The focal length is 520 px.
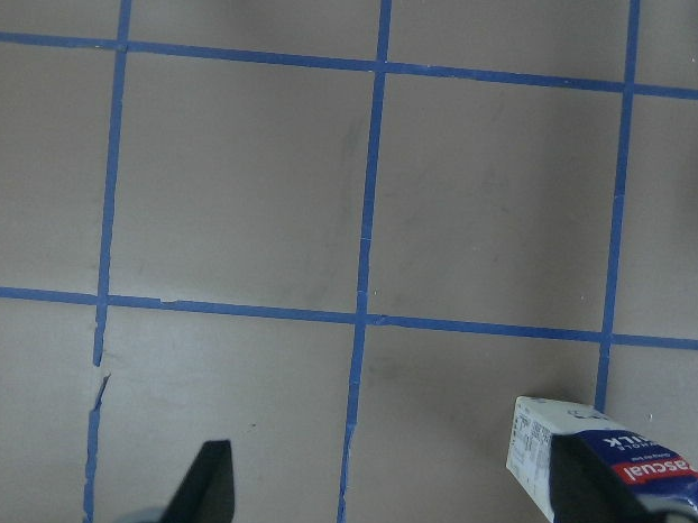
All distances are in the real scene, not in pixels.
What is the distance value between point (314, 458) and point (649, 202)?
40.5 centimetres

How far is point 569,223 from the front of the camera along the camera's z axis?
494mm

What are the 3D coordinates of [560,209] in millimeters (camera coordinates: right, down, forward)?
(202, -50, 493)

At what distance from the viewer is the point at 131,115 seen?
1.593 ft

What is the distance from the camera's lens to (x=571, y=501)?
13.2cm

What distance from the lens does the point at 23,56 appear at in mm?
482

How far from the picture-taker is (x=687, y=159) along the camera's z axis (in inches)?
19.36

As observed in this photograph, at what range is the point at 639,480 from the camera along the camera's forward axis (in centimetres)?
32.8

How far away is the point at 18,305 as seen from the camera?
0.493m

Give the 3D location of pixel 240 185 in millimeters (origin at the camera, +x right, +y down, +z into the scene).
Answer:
(-102, -71, 490)

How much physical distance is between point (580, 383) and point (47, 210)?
534mm

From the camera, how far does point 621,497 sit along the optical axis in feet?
0.365

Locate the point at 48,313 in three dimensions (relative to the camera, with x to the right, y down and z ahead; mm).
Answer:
(-284, 49, 493)

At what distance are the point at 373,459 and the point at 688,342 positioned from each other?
326 mm

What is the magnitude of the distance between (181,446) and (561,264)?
1.327 feet

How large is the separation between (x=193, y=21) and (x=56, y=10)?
0.128 m

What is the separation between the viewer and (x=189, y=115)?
486 mm

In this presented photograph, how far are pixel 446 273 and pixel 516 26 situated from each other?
24.2 centimetres
